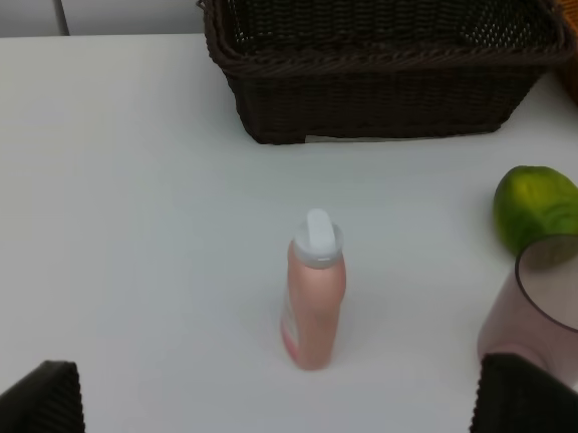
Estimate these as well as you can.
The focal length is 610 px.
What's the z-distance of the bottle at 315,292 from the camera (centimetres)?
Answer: 34.1 centimetres, roughly.
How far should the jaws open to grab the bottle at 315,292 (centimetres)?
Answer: Around 3.3 centimetres, I'd say.
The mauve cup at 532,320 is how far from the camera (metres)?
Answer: 0.333 metres, roughly.
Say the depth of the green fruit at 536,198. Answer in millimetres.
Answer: The camera is 437 millimetres from the green fruit at 536,198.
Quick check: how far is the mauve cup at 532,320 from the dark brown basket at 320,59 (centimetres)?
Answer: The distance is about 23.5 centimetres.
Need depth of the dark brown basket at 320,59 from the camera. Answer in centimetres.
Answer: The dark brown basket at 320,59 sits about 45.2 centimetres away.
